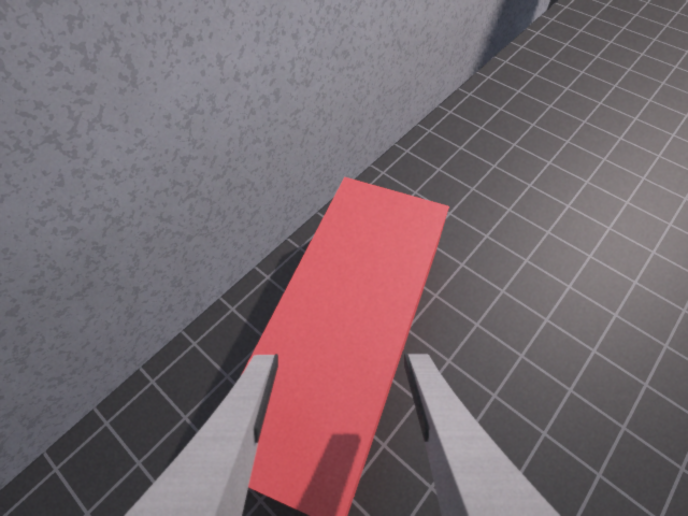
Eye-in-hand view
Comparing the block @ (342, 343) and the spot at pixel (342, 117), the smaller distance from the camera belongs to the block @ (342, 343).
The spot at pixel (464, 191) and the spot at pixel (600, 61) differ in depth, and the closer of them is the spot at pixel (464, 191).
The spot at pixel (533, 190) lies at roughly 10.6 inches from the camera.
